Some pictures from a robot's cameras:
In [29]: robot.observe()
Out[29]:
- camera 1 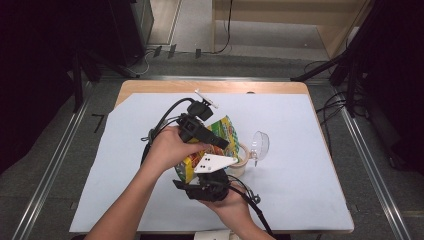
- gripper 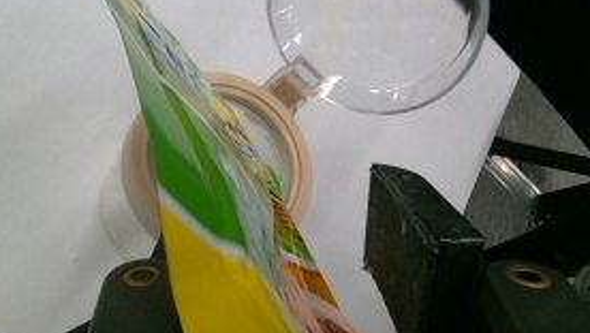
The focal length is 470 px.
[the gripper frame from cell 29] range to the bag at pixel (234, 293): 63mm
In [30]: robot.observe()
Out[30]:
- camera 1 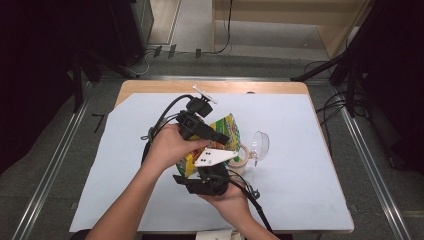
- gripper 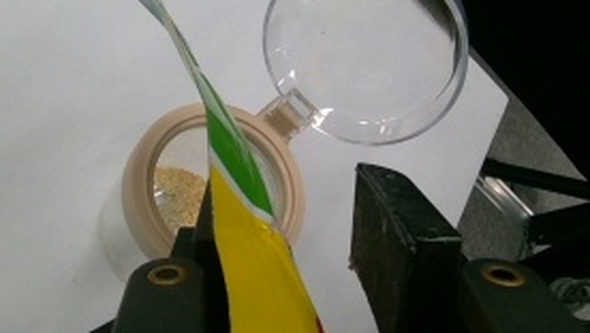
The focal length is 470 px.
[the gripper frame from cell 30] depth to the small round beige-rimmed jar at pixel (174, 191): 275mm
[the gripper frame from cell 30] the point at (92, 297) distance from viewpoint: 237mm
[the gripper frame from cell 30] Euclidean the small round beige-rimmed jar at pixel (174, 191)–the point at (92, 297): 76mm
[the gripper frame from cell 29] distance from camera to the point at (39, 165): 235mm
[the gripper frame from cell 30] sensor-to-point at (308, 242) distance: 315mm
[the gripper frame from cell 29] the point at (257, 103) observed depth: 204mm
